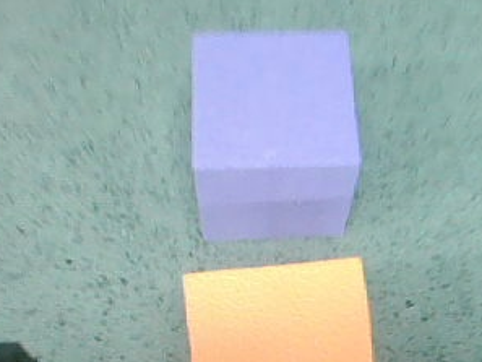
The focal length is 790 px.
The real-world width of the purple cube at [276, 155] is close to 6.0 cm.
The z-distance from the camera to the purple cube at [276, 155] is 28.6 cm.
